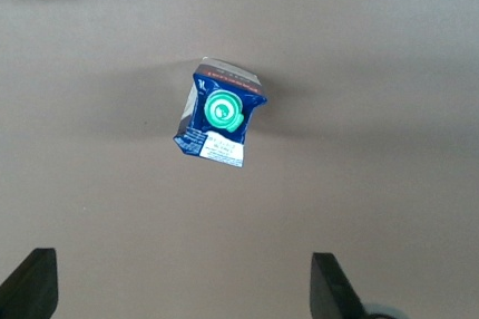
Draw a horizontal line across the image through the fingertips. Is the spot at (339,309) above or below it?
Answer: The spot at (339,309) appears below the fingertips in the image.
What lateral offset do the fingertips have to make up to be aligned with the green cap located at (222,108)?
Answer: To line the gripper up with the green cap located at (222,108), it needs to move 1.9cm right.
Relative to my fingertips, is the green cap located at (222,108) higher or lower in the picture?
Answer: The green cap located at (222,108) is higher in the picture.
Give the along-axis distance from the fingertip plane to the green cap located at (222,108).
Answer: Looking down the gripper's axis, the fingertips are behind the green cap located at (222,108) by 21.7cm.
